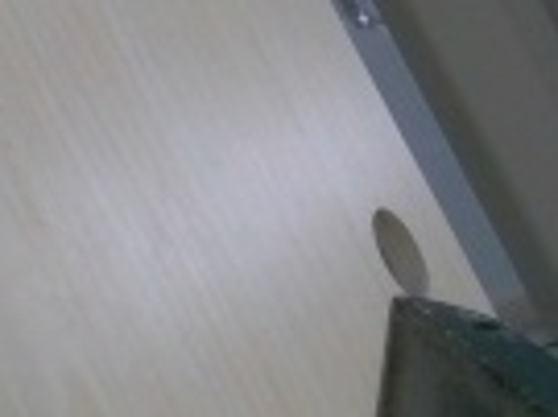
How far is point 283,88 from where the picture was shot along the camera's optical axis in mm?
463

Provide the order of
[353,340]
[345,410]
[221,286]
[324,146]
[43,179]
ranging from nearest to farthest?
[43,179] → [221,286] → [345,410] → [353,340] → [324,146]

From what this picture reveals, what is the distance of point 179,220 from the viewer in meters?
0.337

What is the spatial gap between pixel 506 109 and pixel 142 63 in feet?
5.293

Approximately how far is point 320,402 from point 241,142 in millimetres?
117

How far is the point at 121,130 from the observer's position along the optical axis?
1.086 feet

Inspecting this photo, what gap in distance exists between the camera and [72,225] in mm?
284

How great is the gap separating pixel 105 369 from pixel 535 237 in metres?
1.774

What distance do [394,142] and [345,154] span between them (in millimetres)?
75

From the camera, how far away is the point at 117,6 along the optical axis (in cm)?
36.7

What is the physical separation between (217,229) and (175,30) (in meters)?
0.096

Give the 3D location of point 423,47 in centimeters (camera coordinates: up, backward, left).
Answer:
(30.9, -191.8, -26.4)

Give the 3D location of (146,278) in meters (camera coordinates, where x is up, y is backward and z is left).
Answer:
(-0.024, -0.306, 0.045)

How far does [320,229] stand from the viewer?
432 millimetres

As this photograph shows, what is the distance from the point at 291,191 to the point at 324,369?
86 mm

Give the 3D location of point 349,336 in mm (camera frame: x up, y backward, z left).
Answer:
(-57, -411, -29)

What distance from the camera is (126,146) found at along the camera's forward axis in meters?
0.328

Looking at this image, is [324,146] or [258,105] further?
[324,146]

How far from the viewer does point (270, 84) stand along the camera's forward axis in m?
0.456

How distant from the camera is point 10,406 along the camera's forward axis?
0.755 ft

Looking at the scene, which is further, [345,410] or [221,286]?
[345,410]

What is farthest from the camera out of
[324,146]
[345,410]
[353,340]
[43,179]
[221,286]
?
[324,146]
